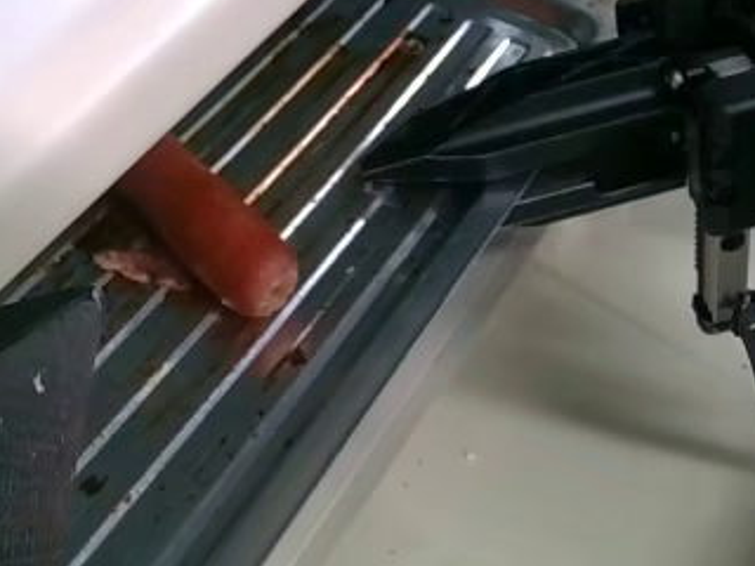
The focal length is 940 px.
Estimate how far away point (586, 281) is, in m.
0.296
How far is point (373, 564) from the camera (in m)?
0.238
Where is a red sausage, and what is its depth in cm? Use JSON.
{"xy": [204, 227], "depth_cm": 20.5}
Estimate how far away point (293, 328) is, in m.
0.206
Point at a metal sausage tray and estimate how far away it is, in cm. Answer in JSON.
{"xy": [265, 458], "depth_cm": 18.5}
